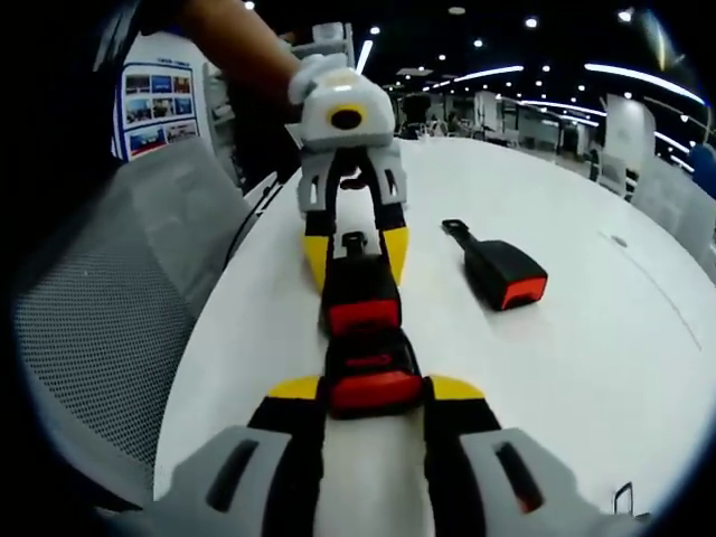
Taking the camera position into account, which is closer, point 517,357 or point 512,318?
point 517,357

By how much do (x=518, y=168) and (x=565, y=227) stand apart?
479mm

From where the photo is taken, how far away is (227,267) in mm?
246

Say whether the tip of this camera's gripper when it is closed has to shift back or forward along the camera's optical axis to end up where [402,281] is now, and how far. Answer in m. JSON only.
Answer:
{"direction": "forward", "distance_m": 0.075}

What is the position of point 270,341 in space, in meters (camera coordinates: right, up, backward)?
(-0.070, -0.049, -0.158)

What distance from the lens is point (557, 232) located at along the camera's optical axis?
25.6 centimetres

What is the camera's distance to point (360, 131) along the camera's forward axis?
0.16m

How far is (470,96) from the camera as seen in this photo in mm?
4275

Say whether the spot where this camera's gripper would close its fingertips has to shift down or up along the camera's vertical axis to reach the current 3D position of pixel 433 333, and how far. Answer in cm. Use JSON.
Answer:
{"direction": "up", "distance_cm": 2.2}

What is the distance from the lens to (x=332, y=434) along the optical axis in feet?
0.34

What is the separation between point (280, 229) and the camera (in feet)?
1.02

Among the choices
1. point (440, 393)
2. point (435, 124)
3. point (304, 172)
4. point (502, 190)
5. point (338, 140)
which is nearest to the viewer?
point (440, 393)

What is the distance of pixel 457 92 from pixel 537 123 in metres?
2.20

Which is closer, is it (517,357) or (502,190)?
(517,357)

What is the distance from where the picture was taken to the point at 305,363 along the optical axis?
14.3 centimetres

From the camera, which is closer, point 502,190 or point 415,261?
point 415,261

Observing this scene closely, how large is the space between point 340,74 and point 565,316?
27.1cm

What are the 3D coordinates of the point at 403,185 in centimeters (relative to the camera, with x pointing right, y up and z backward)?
(3.2, 7.7, -19.0)

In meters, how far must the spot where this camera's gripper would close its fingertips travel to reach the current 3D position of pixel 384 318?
0.04

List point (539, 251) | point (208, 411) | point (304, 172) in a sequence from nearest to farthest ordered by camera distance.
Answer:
point (208, 411) → point (304, 172) → point (539, 251)

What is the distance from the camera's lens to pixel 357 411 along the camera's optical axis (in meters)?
0.11

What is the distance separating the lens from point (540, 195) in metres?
0.39

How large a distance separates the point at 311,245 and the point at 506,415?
7.19 inches

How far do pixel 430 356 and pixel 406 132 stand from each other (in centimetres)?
153.4

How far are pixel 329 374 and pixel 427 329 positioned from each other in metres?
0.08

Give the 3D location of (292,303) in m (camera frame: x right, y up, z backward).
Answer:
(-0.061, -0.024, -0.189)

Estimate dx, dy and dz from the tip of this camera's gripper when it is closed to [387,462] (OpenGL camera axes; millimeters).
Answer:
(7, -31, 36)
